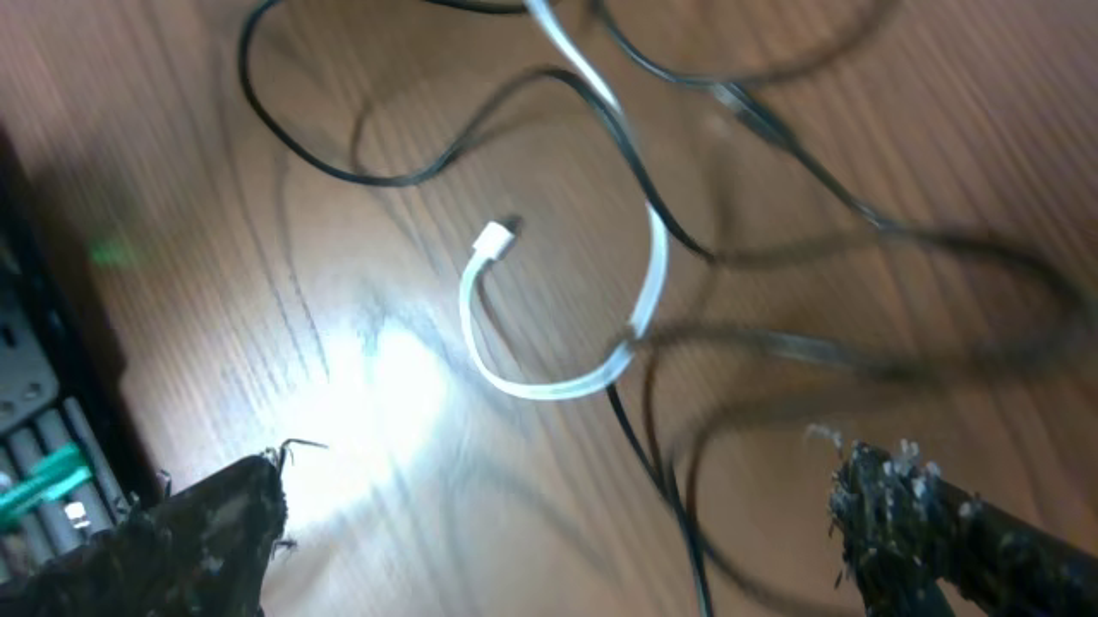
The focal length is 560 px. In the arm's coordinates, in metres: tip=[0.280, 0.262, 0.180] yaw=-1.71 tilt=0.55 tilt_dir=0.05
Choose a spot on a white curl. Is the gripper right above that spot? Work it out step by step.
White curl: pixel (546, 391)
Where the gripper would land: (588, 414)
Gap right in the image ≈ -0.022 m
Gap up in the image ≈ 0.011 m
Image right, in the arm's axes = (cos(yaw), sin(yaw)) = (cos(-1.71), sin(-1.71)) = (-0.139, -0.990)
Image up, in the arm's axes = (-sin(yaw), cos(yaw)) = (0.990, -0.139)
Move = gap right · image right + gap up · image up = -0.022 · (-0.139, -0.990) + 0.011 · (0.990, -0.139) = (0.014, 0.020) m
New position = tip + move = (0.280, 0.262) + (0.014, 0.020) = (0.294, 0.282) m
Length of the move = √(0.014² + 0.020²) = 0.024 m
Lined up (within 0.02 m)? 0.024 ≥ 0.02, so no
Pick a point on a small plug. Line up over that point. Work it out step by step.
Small plug: pixel (500, 242)
Where the gripper would land: (588, 414)
Gap right in the image ≈ -0.047 m
Gap up in the image ≈ 0.089 m
Image right, in the arm's axes = (cos(yaw), sin(yaw)) = (cos(-1.71), sin(-1.71)) = (-0.139, -0.990)
Image up, in the arm's axes = (-sin(yaw), cos(yaw)) = (0.990, -0.139)
Move = gap right · image right + gap up · image up = -0.047 · (-0.139, -0.990) + 0.089 · (0.990, -0.139) = (0.095, 0.034) m
New position = tip + move = (0.280, 0.262) + (0.095, 0.034) = (0.375, 0.296) m
Length of the move = √(0.095² + 0.034²) = 0.101 m
Lined up to begin with (within 0.02 m)? 0.101 ≥ 0.02, so no
